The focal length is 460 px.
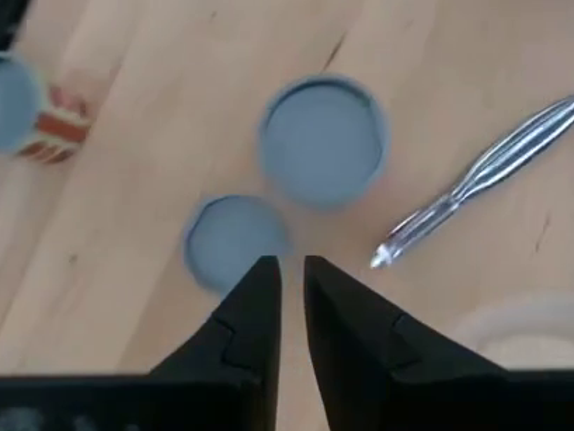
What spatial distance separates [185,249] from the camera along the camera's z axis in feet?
0.906

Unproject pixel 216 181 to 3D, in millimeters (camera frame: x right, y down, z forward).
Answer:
(-49, -23, 309)

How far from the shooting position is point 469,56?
0.296m

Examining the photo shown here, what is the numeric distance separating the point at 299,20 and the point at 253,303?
0.896 feet

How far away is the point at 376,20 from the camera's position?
0.302 m

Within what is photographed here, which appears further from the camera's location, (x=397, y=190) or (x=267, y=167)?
(x=397, y=190)

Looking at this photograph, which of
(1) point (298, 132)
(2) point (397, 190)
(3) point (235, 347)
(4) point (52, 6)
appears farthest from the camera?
(4) point (52, 6)

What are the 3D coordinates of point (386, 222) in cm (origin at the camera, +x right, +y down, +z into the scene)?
(6.3, 0.4, 29.9)

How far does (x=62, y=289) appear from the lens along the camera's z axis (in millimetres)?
318

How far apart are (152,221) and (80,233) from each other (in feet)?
0.183

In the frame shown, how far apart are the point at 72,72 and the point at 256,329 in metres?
0.321

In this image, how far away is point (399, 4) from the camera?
0.301m

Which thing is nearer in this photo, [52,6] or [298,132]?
[298,132]

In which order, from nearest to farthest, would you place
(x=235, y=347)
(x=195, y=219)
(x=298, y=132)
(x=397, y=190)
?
(x=235, y=347) < (x=298, y=132) < (x=195, y=219) < (x=397, y=190)

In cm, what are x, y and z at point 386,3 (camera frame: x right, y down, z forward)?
(6.5, -14.0, 30.1)

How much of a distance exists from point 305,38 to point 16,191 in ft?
0.784

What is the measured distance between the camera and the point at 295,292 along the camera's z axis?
30.3cm

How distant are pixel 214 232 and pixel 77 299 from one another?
0.400 feet

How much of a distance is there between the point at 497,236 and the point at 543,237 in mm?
26

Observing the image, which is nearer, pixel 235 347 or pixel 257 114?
pixel 235 347

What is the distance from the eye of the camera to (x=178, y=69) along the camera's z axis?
12.35 inches

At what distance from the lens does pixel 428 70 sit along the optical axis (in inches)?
11.74

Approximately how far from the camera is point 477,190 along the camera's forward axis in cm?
28.6
